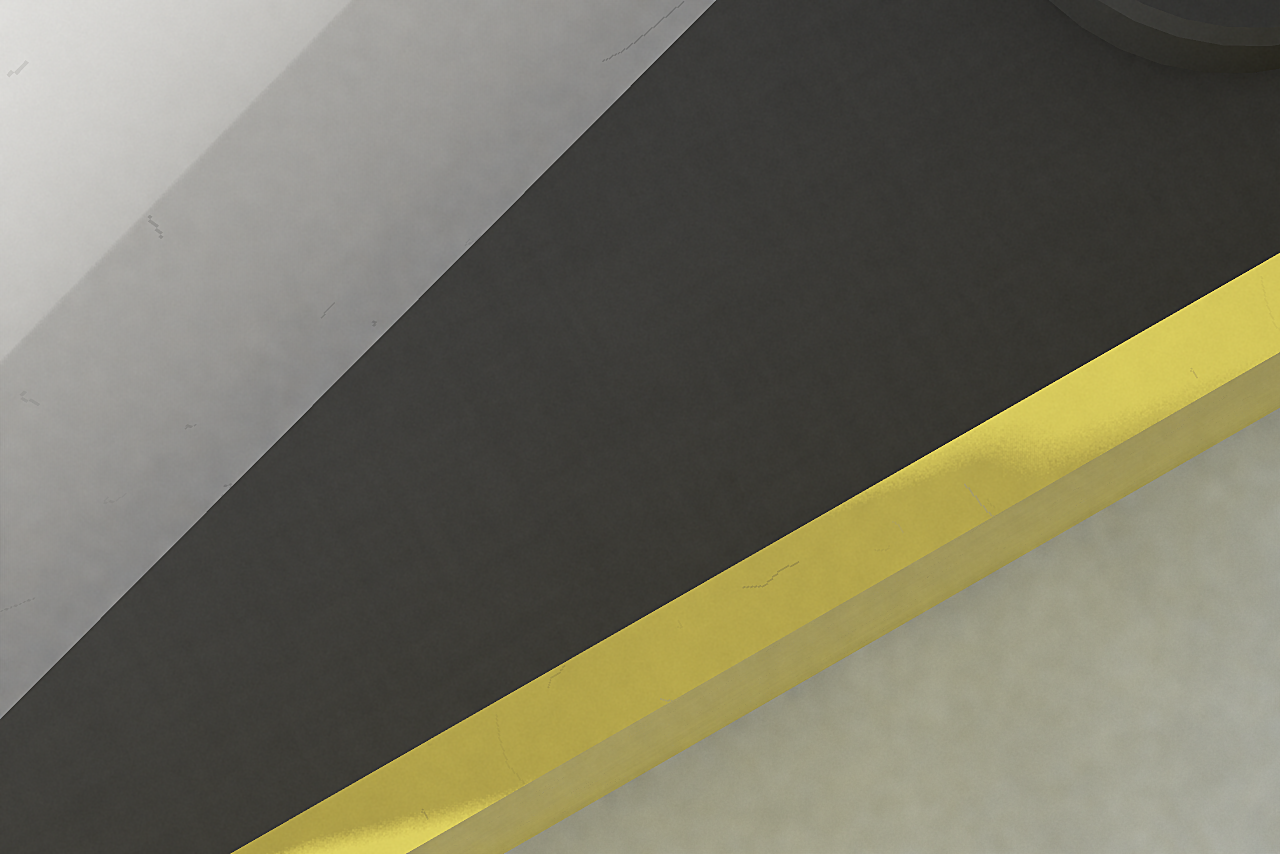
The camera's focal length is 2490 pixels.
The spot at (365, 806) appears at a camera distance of 22.5 inches.
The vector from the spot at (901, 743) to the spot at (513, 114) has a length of 43.3 inches.
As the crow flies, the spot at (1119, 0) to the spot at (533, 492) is 8.3 inches.
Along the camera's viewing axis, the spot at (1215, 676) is 51.2 inches out.
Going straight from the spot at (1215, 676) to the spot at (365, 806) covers 32.1 inches.
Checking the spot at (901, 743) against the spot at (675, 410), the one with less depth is the spot at (675, 410).
